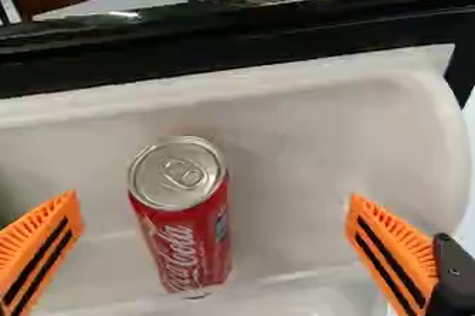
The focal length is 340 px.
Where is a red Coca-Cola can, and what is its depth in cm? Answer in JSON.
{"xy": [177, 177], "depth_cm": 18.3}
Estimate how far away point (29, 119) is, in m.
0.18
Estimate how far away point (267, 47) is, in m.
0.18
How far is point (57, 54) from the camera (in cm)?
17.1
